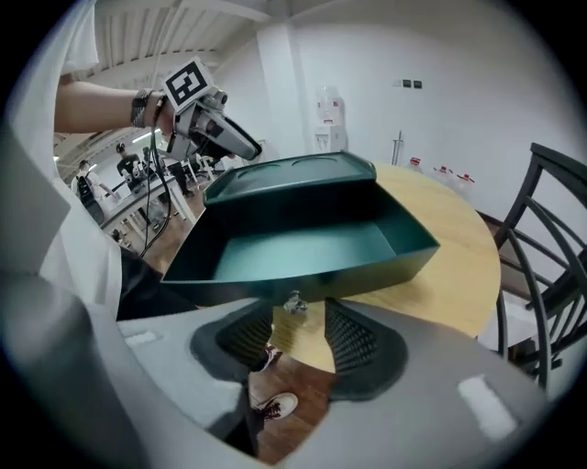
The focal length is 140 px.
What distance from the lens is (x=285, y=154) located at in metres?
1.96

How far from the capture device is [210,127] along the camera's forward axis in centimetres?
15.7

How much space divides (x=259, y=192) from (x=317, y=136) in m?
1.73

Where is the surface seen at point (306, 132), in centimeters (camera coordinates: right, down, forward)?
(11.4, -134.9, 165.5)

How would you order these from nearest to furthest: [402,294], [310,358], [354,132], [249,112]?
[310,358] < [402,294] < [354,132] < [249,112]

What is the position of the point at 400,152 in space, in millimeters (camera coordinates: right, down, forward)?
(1193, -918, 1271)

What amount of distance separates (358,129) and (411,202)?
1726mm

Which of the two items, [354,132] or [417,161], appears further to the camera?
[354,132]

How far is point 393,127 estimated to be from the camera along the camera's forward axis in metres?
1.15

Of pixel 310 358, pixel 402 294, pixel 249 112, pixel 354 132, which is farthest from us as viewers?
pixel 249 112

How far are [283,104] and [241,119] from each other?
1.25m

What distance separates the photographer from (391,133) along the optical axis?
120.3 cm

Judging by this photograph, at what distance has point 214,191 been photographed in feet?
0.62

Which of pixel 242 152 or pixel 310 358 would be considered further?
pixel 242 152

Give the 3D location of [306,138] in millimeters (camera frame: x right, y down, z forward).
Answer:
(115, -1272, 1699)

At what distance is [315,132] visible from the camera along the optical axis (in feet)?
4.80

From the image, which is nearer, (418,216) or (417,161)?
(418,216)

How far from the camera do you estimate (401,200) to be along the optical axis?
248mm

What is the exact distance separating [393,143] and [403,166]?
296 millimetres

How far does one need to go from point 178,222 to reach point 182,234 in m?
0.50

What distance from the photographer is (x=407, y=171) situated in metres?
0.37

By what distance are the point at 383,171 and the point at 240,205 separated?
0.42m

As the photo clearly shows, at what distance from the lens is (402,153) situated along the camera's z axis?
1264mm
